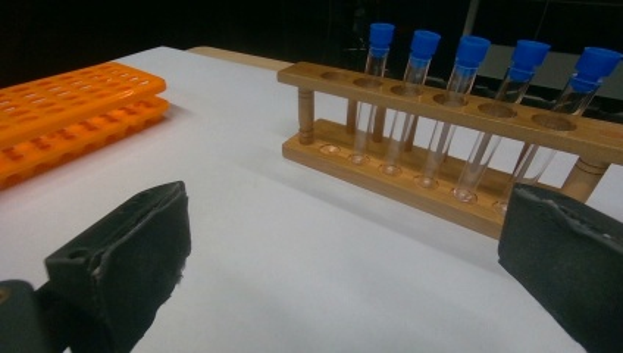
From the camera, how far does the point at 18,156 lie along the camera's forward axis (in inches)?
11.12

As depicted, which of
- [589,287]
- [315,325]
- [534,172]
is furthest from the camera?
[534,172]

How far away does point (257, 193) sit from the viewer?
0.895 ft

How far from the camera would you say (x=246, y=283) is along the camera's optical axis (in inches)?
7.97

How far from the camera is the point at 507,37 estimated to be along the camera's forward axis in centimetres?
164.0

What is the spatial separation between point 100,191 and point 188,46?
4.705 ft

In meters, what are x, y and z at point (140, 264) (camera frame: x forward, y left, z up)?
(0.065, 0.035, -0.018)

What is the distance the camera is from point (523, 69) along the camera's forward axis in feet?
0.593

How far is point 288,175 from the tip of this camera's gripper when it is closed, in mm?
183

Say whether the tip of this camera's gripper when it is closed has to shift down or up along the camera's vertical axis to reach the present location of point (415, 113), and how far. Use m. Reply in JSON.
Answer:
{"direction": "up", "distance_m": 0.048}

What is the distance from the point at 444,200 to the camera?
0.240 m

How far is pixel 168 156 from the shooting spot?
12.68 inches

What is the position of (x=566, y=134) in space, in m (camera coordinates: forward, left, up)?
(0.177, -0.143, 0.023)

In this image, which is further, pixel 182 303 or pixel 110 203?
pixel 110 203

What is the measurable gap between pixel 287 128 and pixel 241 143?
5.6cm

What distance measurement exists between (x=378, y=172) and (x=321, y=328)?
0.447 feet

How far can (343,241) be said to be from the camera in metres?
0.228

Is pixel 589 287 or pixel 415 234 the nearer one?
pixel 589 287

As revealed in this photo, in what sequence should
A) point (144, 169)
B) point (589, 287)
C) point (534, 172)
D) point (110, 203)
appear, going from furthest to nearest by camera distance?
point (144, 169) → point (110, 203) → point (534, 172) → point (589, 287)

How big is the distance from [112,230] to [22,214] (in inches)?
10.89

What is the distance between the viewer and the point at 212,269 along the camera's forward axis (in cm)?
21.1

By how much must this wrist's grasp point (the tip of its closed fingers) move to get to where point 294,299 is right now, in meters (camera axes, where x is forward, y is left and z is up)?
(0.080, 0.019, -0.068)

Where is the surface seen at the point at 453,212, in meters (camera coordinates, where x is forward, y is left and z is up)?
(0.237, -0.106, -0.027)

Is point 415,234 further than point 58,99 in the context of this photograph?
No

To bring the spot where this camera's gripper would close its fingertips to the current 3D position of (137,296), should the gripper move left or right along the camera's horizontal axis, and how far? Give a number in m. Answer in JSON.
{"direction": "left", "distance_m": 0.044}

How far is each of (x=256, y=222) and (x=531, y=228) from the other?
0.638 feet

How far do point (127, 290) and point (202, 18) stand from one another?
174.2 centimetres
